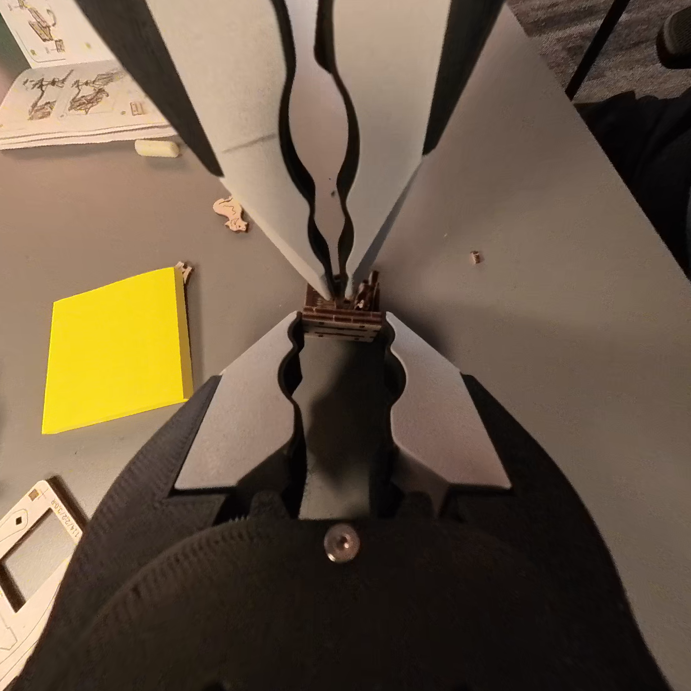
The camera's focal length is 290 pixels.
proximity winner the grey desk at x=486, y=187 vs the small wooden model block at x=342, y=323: the small wooden model block
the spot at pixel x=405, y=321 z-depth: 15.3 cm
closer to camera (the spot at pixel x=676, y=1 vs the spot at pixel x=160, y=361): the spot at pixel x=160, y=361
